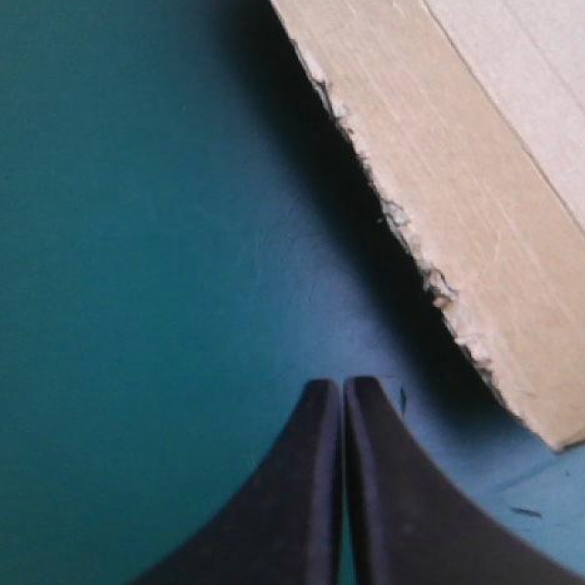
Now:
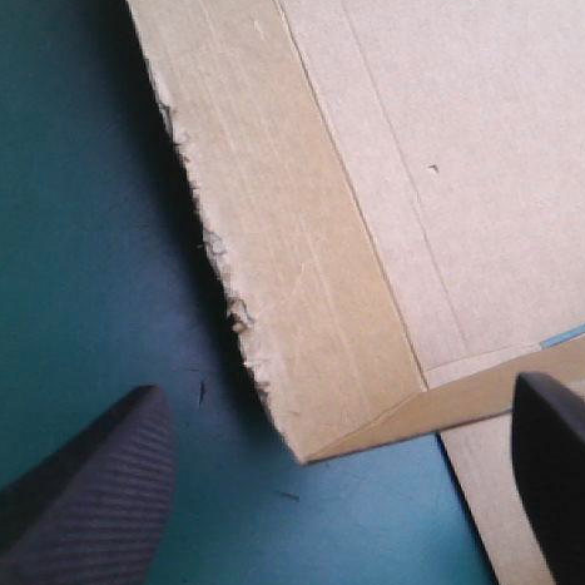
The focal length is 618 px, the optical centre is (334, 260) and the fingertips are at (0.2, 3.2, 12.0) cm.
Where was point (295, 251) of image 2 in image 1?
[486, 217]
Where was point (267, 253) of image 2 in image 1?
[456, 220]
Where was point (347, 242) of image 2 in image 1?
[541, 208]
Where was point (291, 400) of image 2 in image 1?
[522, 379]
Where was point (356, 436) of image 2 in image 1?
out of view
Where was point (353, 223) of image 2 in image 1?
[542, 190]
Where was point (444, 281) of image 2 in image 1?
out of view
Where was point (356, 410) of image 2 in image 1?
out of view
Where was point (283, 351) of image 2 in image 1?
[499, 324]
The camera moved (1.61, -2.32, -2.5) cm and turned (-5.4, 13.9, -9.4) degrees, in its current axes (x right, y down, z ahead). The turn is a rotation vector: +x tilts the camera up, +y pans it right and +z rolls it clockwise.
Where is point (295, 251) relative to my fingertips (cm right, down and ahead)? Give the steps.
Same point in image 1: (486, 217)
Lens distortion: small
Without the rotation = (486, 217) rotated by (5.4, -13.9, 9.4) degrees = (344, 173)
Parallax in y = 173 - 251 = -78 px
Pixels from centre = 173 - 260 = -87 px
Depth = (focal length * move down - pixels from centre * move ahead) / parallax = (618 * (-2.32) - (-87) * (-2.5)) / (-78) = (-1433.76 - 217.5) / (-78) = -1651.26 / (-78) = 21.2 cm
Right of the camera = (x - centre x) * depth / focal length = (295 - 334) * 21.2 / 618 = -1.3 cm
Down from the camera = (y - centre y) * depth / focal length = (251 - 260) * 21.2 / 618 = -0.3 cm
From the fingertips = (right, down, depth) - fingertips = (-1.3, -0.3, 21.2) - (0.2, 3.2, 12.0) = (-1.5, -3.5, 9.2) cm
If I closed now, would that point be between the fingertips? no
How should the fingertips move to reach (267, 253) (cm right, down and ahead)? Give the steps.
Same point in image 1: (456, 220)
Lens distortion: small
Without the rotation = (456, 220) rotated by (5.4, -13.9, 9.4) degrees = (315, 170)
Parallax in y = 170 - 253 = -83 px
Pixels from centre = 170 - 260 = -90 px
Depth = (focal length * move down - pixels from centre * move ahead) / parallax = (618 * (-2.32) - (-90) * (-2.5)) / (-83) = (-1433.76 - 225) / (-83) = -1658.76 / (-83) = 20.0 cm
Right of the camera = (x - centre x) * depth / focal length = (267 - 334) * 20.0 / 618 = -2.2 cm
Down from the camera = (y - centre y) * depth / focal length = (253 - 260) * 20.0 / 618 = -0.2 cm
From the fingertips = (right, down, depth) - fingertips = (-2.2, -0.2, 20.0) - (0.2, 3.2, 12.0) = (-2.4, -3.4, 8.0) cm
If I closed now, would that point be between the fingertips? no
